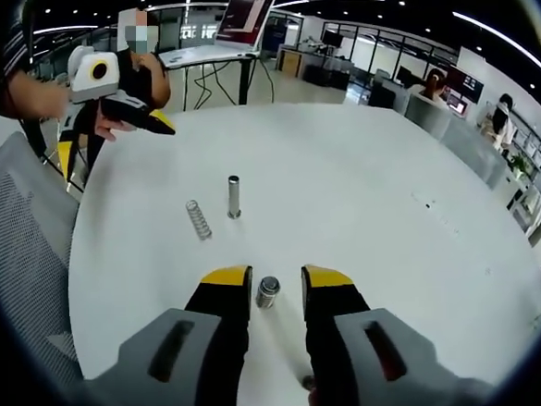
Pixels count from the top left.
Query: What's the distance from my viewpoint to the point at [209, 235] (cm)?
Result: 22.4
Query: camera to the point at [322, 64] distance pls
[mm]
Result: 3764
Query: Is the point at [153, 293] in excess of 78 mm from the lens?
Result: yes
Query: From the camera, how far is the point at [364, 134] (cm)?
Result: 55.5
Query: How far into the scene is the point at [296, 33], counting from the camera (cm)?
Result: 380.8
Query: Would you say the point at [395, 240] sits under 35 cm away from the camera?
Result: yes
